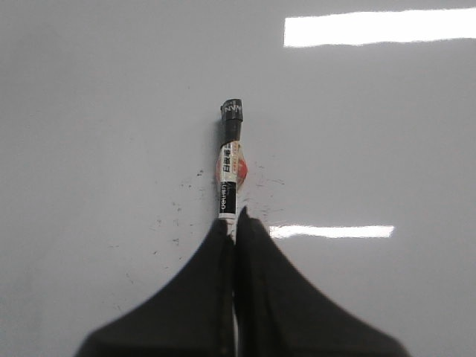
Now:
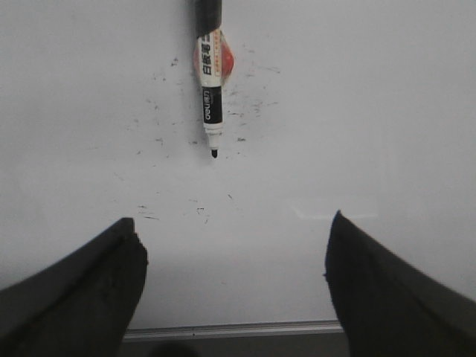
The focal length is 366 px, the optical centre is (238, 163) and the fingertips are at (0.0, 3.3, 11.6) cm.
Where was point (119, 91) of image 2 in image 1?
[150, 194]
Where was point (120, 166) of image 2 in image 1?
[134, 267]
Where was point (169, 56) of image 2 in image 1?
[197, 168]
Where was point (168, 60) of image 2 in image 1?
[195, 171]
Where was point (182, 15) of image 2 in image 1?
[211, 140]
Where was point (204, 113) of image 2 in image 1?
[220, 205]
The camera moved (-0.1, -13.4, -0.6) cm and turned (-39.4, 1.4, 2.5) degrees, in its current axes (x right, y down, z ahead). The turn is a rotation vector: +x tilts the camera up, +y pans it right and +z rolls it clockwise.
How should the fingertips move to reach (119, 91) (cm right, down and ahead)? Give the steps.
In image 1: (150, 194)
Lens distortion: small
With the camera's turn undone = (150, 194) rotated by (39.4, -1.4, -2.5) degrees = (116, -84)
Parallax in y = -84 - 91 = -175 px
Pixels from centre = -84 - 163 = -247 px
Depth = (focal length * move down - pixels from centre * move ahead) / parallax = (366 * (-13.4) - (-247) * (-0.6)) / (-175) = (-4904.4 - 148.2) / (-175) = -5052.6 / (-175) = 28.9 cm
Right of the camera = (x - centre x) * depth / focal length = (119 - 238) * 28.9 / 366 = -9.4 cm
Down from the camera = (y - centre y) * depth / focal length = (91 - 163) * 28.9 / 366 = -5.7 cm
Offset = (right, down, depth) - fingertips = (-9.4, -5.7, 28.9) - (0.0, 3.3, 11.6) = (-9.4, -9.0, 17.3) cm
If I closed now, would that point be between the fingertips? no
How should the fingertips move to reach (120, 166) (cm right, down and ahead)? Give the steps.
In image 1: (134, 267)
Lens distortion: small
With the camera's turn undone = (134, 267) rotated by (39.4, -1.4, -2.5) degrees = (118, 9)
Parallax in y = 9 - 166 = -157 px
Pixels from centre = 9 - 163 = -154 px
Depth = (focal length * move down - pixels from centre * move ahead) / parallax = (366 * (-13.4) - (-154) * (-0.6)) / (-157) = (-4904.4 - 92.4) / (-157) = -4996.8 / (-157) = 31.8 cm
Right of the camera = (x - centre x) * depth / focal length = (120 - 238) * 31.8 / 366 = -10.3 cm
Down from the camera = (y - centre y) * depth / focal length = (166 - 163) * 31.8 / 366 = 0.3 cm
Offset = (right, down, depth) - fingertips = (-10.3, 0.3, 31.8) - (0.0, 3.3, 11.6) = (-10.3, -3.0, 20.2) cm
If I closed now, would that point be between the fingertips? no
